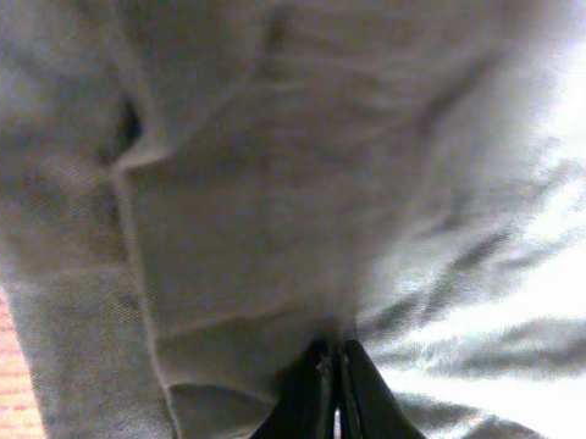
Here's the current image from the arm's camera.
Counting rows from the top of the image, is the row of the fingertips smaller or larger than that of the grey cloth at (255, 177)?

larger

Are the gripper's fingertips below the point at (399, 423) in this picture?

no

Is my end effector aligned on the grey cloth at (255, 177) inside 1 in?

no

